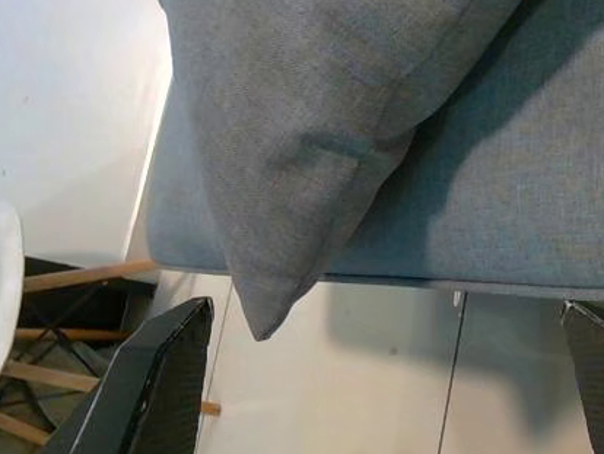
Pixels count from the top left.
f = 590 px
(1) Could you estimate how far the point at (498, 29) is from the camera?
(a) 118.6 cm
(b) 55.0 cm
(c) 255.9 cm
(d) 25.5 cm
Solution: (d)
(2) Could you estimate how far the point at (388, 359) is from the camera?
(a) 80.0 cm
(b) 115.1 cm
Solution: (a)
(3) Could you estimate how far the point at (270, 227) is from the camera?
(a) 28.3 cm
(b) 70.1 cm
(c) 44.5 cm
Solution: (a)
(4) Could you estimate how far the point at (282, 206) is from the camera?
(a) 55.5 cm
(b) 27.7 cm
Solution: (b)
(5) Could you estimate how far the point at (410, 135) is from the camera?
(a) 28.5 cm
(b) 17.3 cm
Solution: (a)
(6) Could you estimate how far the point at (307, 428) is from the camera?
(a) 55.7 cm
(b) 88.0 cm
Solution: (b)
